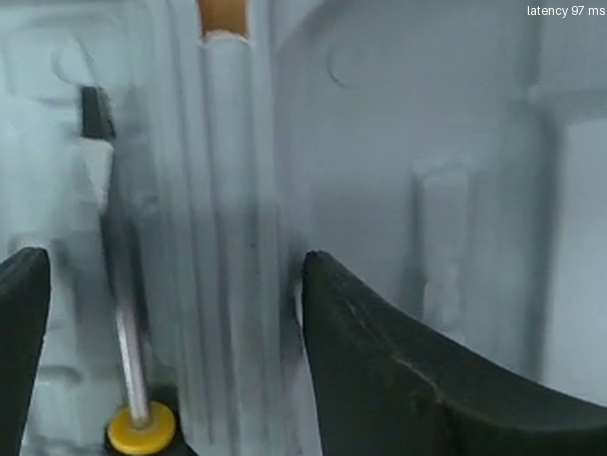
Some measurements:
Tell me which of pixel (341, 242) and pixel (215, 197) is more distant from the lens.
Pixel (341, 242) is more distant.
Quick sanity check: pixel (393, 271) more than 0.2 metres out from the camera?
No.
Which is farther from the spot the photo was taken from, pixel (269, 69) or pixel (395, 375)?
I think pixel (269, 69).
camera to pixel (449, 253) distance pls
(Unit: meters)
0.151 metres, roughly.
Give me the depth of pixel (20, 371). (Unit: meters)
It's roughly 0.121 metres from the lens.
